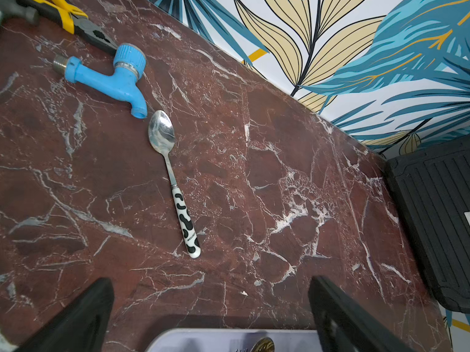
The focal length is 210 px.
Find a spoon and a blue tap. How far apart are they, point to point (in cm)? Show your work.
Spoon: pixel (161, 130), depth ≈ 27.1 cm
Blue tap: pixel (116, 85), depth ≈ 25.6 cm
Difference across the image ≈ 7.2 cm
Depth difference = 27.1 - 25.6 = 1.5 cm
Distance = sqrt(difference across the image^2 + depth difference^2) = sqrt(7.2^2 + 1.5^2) = 7.4 cm
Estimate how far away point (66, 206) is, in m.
0.207
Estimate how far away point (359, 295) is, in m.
0.390
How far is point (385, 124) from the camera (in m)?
0.610
